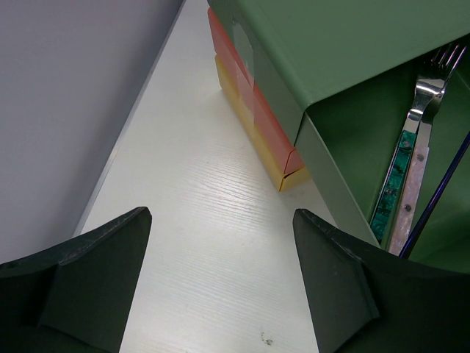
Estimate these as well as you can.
If a level laser beam moves upward across the image from its bottom, which of the silver fork near [436, 70] or the teal handle near [389, 196] does it cross first?
[A] the teal handle [B] the silver fork
-> [A] the teal handle
Compared with panning left, does panning the camera right carry more or less chance of the teal handle near [389, 196] blocking the middle of the view?
[A] more [B] less
-> [A] more
